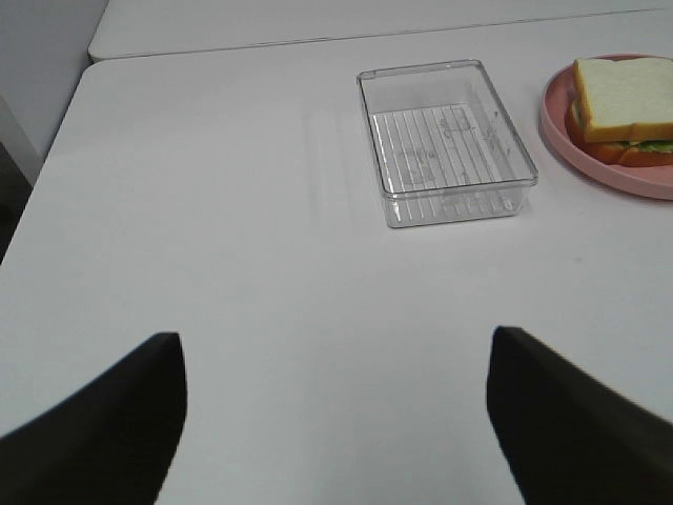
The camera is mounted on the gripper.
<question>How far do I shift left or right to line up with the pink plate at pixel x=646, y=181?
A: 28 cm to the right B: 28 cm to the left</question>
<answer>A</answer>
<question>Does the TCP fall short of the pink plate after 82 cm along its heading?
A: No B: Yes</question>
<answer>A</answer>
